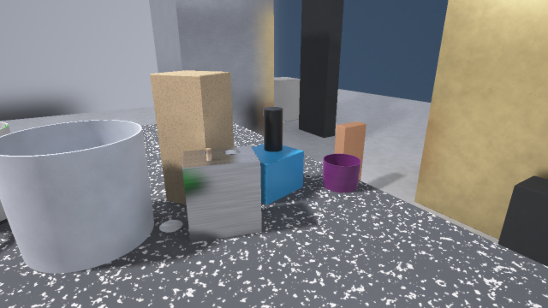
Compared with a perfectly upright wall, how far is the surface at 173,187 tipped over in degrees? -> Approximately 0 degrees
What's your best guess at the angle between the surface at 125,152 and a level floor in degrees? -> Approximately 90 degrees
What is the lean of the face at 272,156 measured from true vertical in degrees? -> Approximately 89 degrees
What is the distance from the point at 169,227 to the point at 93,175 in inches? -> Approximately 4 in
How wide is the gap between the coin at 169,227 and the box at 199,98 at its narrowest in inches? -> Approximately 1 in
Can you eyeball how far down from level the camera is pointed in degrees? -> Approximately 19 degrees
